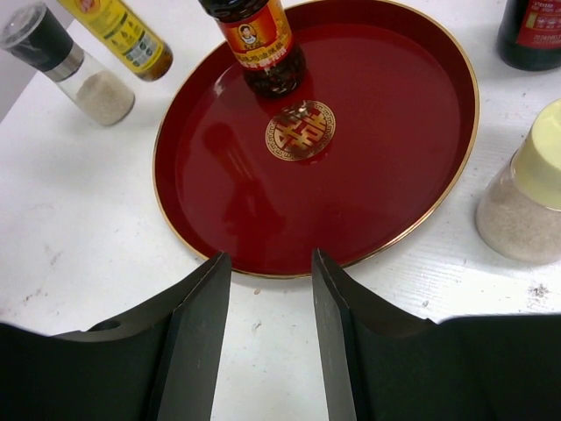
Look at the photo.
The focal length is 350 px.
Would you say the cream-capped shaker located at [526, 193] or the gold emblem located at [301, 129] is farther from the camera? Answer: the gold emblem
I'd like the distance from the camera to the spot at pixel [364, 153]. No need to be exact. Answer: 30 centimeters
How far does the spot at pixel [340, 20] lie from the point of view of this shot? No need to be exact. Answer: 37 centimeters
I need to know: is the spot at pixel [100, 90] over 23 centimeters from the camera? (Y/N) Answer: Y
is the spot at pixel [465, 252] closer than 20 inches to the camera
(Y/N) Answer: Y
